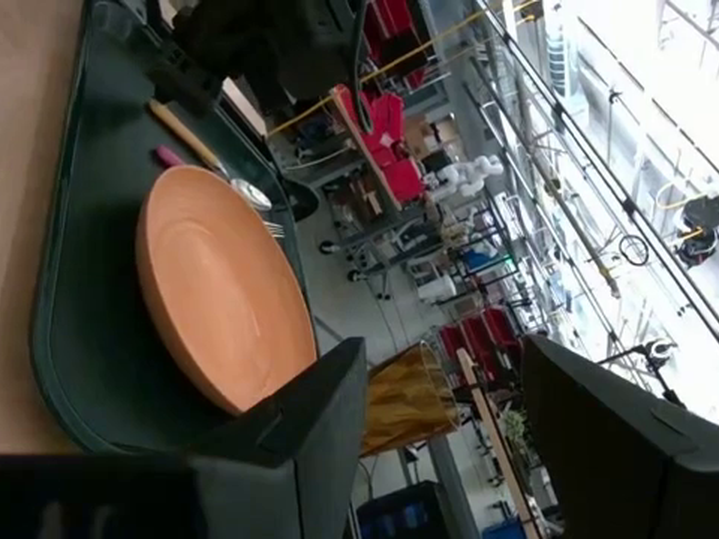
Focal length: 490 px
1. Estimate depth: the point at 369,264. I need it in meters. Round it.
4.35 meters
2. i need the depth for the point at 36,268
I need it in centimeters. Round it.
29 centimeters
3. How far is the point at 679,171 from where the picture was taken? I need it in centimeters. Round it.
364 centimeters
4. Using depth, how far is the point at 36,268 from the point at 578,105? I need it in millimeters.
5158 millimeters
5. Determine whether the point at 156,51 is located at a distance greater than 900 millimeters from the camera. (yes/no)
No
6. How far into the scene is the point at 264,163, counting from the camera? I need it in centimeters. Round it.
68 centimeters
